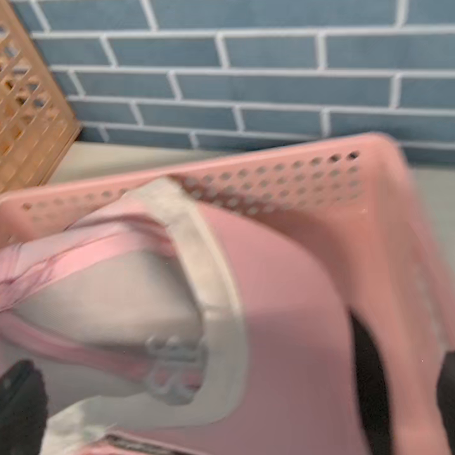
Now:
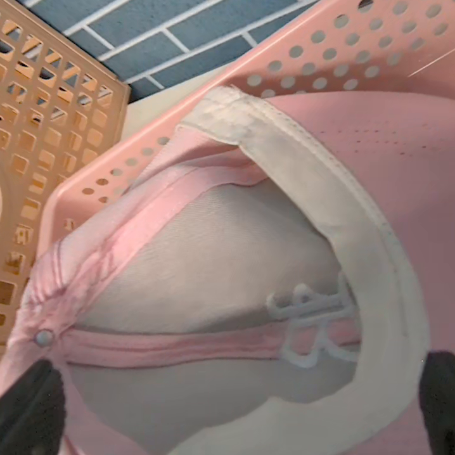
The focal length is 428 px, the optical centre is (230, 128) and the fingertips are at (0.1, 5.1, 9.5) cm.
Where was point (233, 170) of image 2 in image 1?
[156, 241]
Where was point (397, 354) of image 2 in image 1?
[219, 399]
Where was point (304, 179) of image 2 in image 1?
[201, 266]
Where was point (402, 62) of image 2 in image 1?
[289, 211]
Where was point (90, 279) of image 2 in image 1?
[32, 280]
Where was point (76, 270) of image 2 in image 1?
[25, 270]
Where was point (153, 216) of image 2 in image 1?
[91, 253]
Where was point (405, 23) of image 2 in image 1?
[299, 188]
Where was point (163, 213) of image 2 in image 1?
[99, 254]
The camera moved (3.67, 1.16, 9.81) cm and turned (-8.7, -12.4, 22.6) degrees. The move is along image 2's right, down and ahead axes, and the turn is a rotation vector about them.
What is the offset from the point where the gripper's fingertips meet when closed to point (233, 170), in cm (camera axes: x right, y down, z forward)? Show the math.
Same point in image 1: (156, 241)
Lens distortion: small, but non-square pixels can throw off triangulation
Depth by eye ≈ 20.1 cm
Right of the camera ≈ 0.1 cm
Down from the camera ≈ 1.8 cm
Offset = (right, down, depth) - fingertips = (0.1, 1.8, 20.1) - (0.1, 5.1, 9.5) = (0.0, -3.3, 10.6) cm
Between the fingers? no
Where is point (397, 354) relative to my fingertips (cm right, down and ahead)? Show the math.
Same point in image 1: (219, 399)
Lens distortion: small, but non-square pixels can throw off triangulation
Depth by eye ≈ 14.0 cm
Right of the camera ≈ 5.4 cm
Down from the camera ≈ 6.9 cm
Offset = (right, down, depth) - fingertips = (5.4, 6.9, 14.0) - (0.1, 5.1, 9.5) = (5.3, 1.8, 4.5) cm
Between the fingers? no
